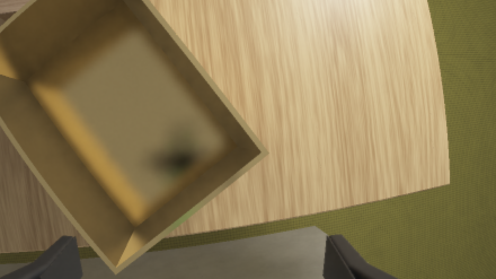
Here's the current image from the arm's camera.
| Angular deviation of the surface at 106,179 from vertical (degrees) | 90 |
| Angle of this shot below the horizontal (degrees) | 80 |
